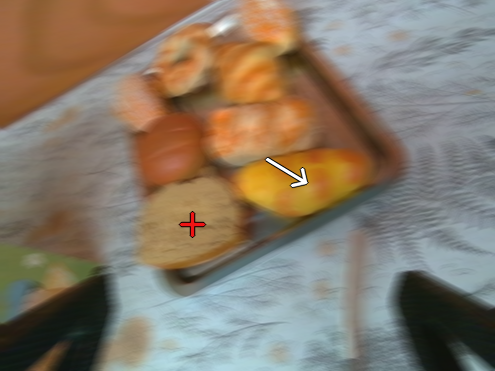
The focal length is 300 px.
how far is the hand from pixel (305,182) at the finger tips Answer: 17 cm
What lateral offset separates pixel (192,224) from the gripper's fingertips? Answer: left: 6 cm
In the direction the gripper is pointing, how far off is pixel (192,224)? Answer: 17 cm
